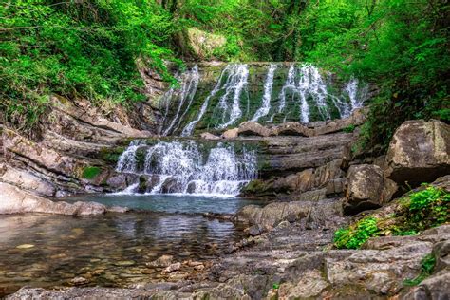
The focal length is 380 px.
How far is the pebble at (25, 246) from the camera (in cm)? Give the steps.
Edges: (16, 246), (34, 246)
Physical size ≈ 34.5 cm
Apparent size = 34 - 16 = 18 px
Depth = focal length × physical size / apparent size = 380 × 34.5 / 18 = 728.3 cm
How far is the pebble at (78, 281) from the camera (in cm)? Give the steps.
Edges: (70, 281), (88, 281)
Physical size ≈ 27.0 cm
Apparent size = 88 - 70 = 18 px
Depth = focal length × physical size / apparent size = 380 × 27.0 / 18 = 570.0 cm
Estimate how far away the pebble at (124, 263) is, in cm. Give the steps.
Edges: (114, 263), (134, 263)
Physical size ≈ 35.4 cm
Apparent size = 134 - 114 = 20 px
Depth = focal length × physical size / apparent size = 380 × 35.4 / 20 = 672.6 cm
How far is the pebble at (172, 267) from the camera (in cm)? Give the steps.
Edges: (163, 270), (181, 264)
Physical size ≈ 31.1 cm
Apparent size = √((181 - 163)² + (270 - 264)²) = 19 px
Depth = focal length × physical size / apparent size = 380 × 31.1 / 19 = 622.0 cm
